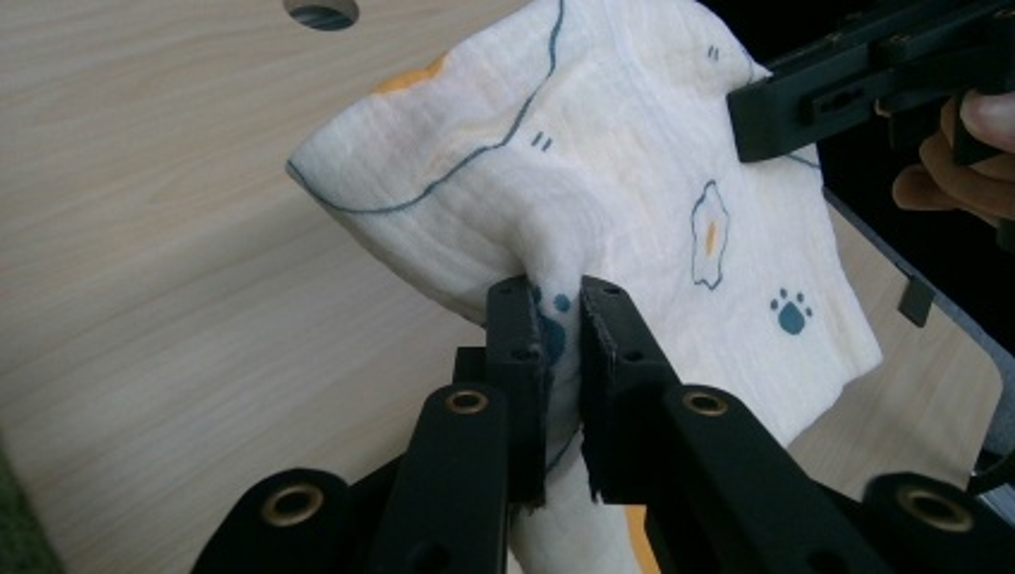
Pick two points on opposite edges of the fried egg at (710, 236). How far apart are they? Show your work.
Physical span ≈ 2.9 cm
Edges: (710, 182), (710, 288)
Apparent span = 288 - 182 = 106 px
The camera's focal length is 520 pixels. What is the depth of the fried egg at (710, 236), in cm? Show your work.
Depth = focal length · physical span / apparent span = 520 · 2.9 / 106 = 14.2 cm
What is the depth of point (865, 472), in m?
0.310
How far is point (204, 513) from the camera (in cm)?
20.5
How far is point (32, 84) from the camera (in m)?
0.267
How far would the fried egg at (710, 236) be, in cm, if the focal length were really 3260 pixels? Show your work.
Depth = focal length · physical span / apparent span = 3260 · 2.9 / 106 = 89.2 cm
